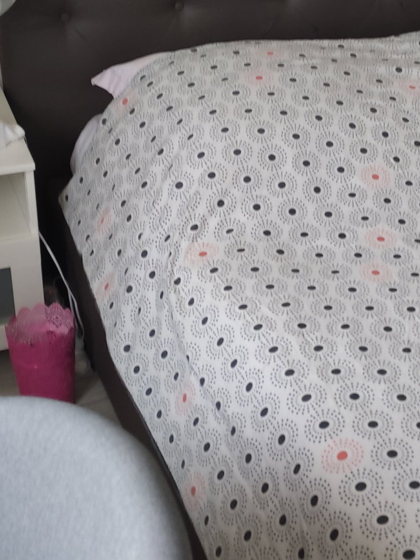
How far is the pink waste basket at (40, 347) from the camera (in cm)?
239.0
